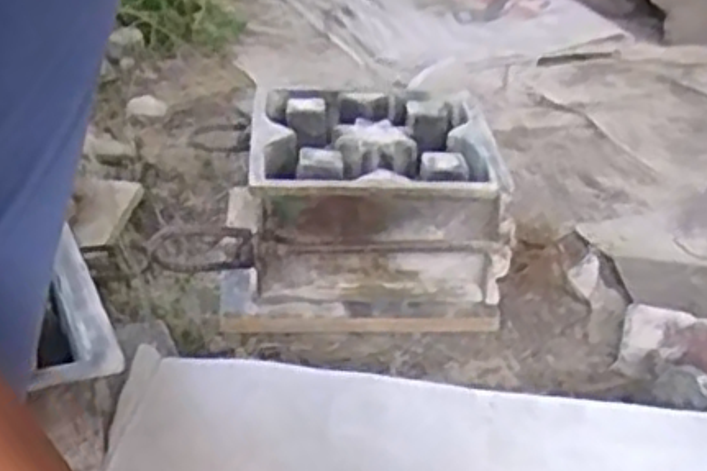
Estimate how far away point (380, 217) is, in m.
0.867
